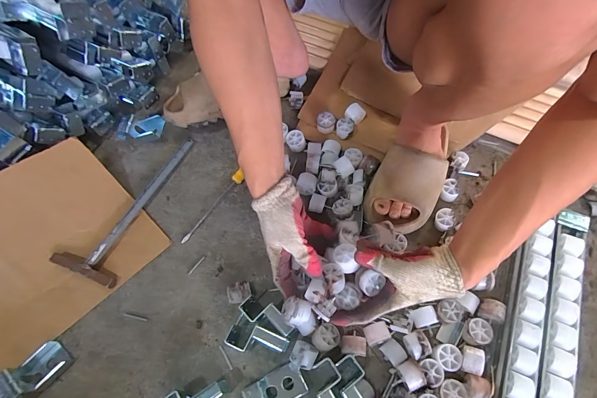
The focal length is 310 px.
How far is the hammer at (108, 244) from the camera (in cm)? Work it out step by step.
Edge pixels: (51, 262), (193, 142)
Real size parallel to the image plane ≈ 32.7 cm
Size in pixels = √((193 - 51)² + (262 - 142)²) = 186 px
Depth = focal length · real size / size in pixels = 310 · 32.7 / 186 = 54.5 cm
